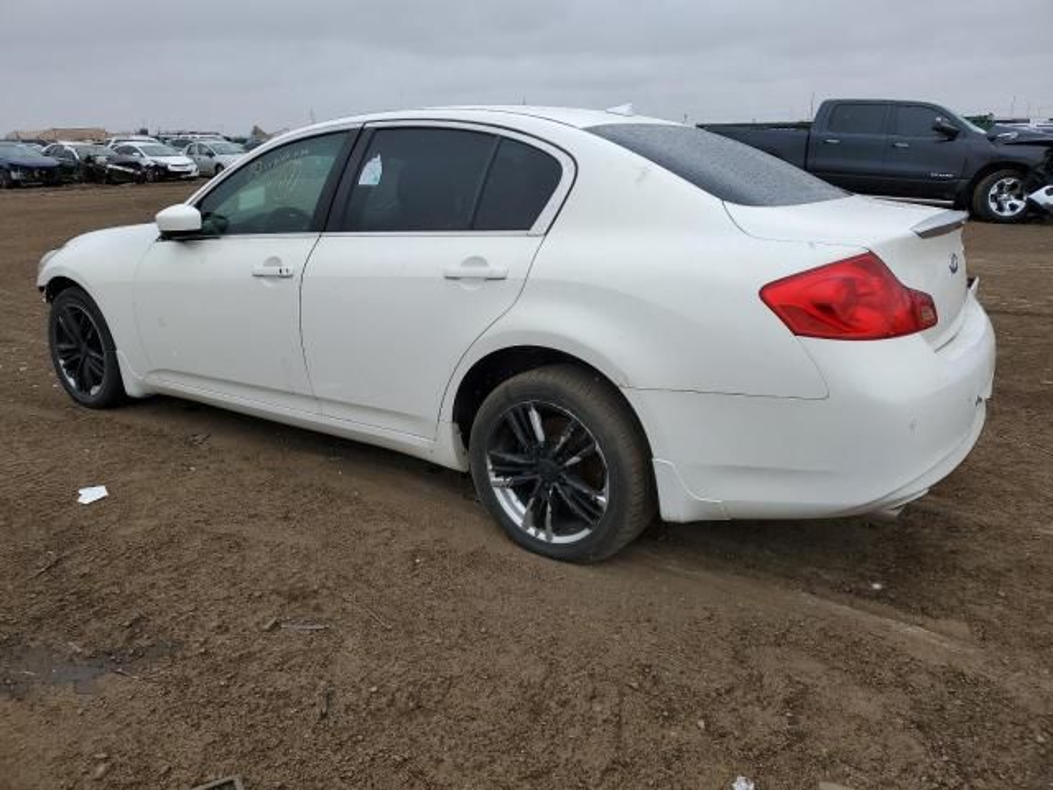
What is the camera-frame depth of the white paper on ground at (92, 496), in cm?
396.0
